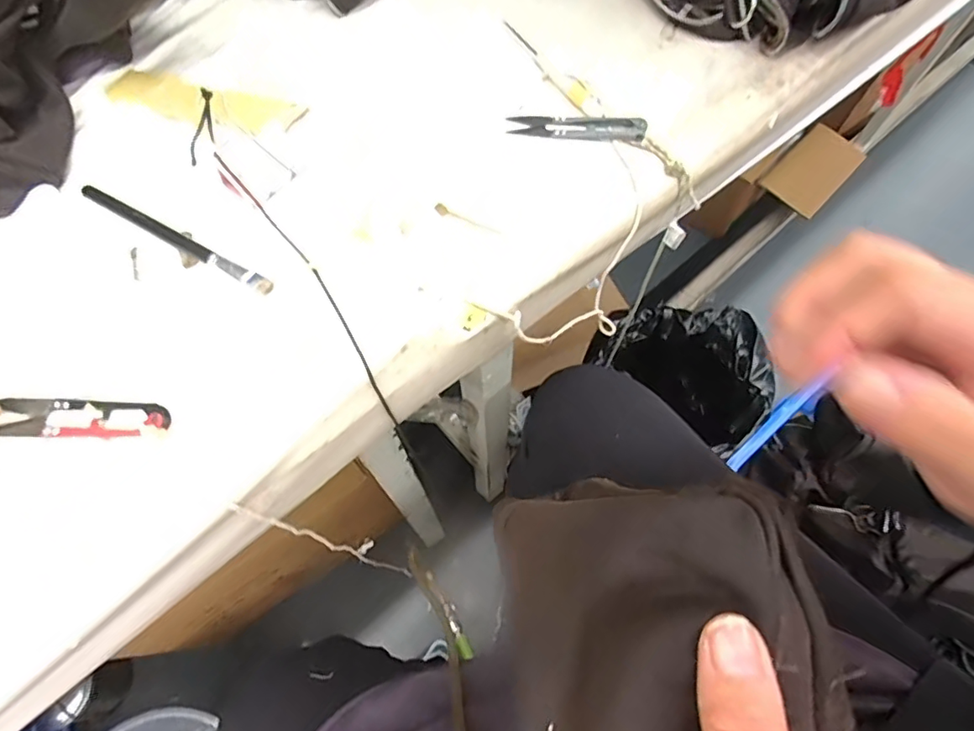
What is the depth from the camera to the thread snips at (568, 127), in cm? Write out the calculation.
Edges: (507, 126), (646, 130)
Actual size parallel to the image plane ≈ 10.3 cm
Size in the image = √((646 − 507)² + (130 − 126)²) = 139 px
Focal length ≈ 520 px
Depth = focal length × actual size / size in the image = 520 × 10.3 / 139 = 38.5 cm
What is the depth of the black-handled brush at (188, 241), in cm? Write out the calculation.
Edges: (82, 188), (271, 291)
Actual size parallel to the image plane ≈ 13.8 cm
Size in the image = √((271 − 82)² + (291 − 188)²) = 215 px
Depth = focal length × actual size / size in the image = 520 × 13.8 / 215 = 33.4 cm
